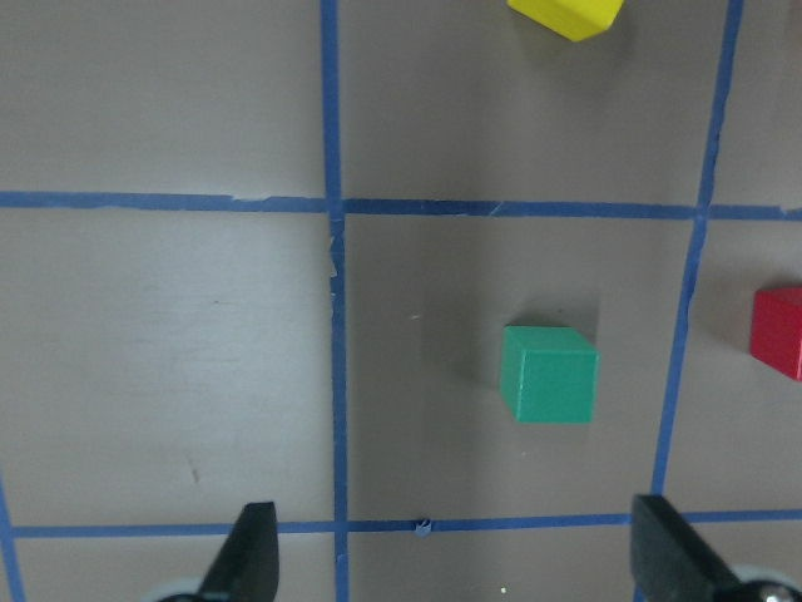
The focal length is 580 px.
Is the gripper going to be short of the red block near (778, 306) even after moving 30 centimetres in the direction it points? no
right shift needed to reach the red block near (778, 306)? yes
Gripper vs the red block near (778, 306) in the camera picture: move up or move down to point straight at it? Answer in a sentence. Per the wrist feed, pointing the jaws at the red block near (778, 306) needs a move up.
